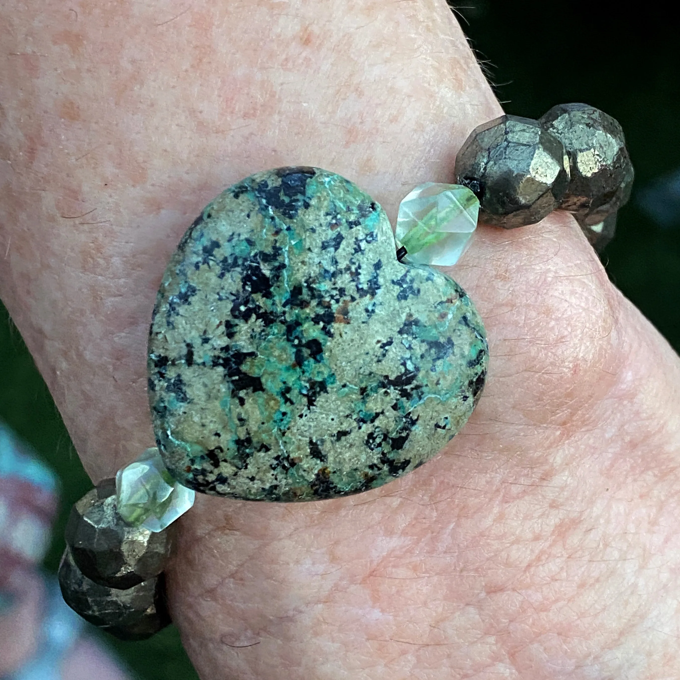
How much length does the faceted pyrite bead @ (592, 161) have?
~0.013 m
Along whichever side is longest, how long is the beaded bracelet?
~0.068 m
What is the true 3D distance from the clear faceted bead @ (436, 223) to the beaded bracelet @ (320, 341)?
~0.017 m
